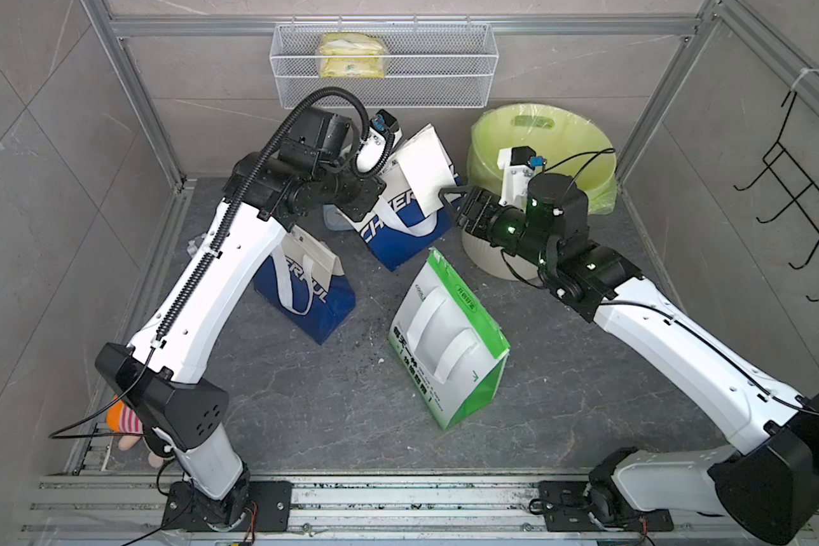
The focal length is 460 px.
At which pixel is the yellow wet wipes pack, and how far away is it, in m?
(342, 55), 0.888 m
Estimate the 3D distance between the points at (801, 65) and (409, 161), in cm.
62.7
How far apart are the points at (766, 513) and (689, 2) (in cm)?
89.8
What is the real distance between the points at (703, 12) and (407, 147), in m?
0.705
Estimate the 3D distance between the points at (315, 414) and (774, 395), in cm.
66.7
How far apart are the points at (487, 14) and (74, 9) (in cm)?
78.7
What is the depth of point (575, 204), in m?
0.535
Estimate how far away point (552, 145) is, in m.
0.976
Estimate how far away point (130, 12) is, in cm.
92.9
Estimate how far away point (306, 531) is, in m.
0.731
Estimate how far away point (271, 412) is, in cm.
84.9
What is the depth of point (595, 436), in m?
0.826
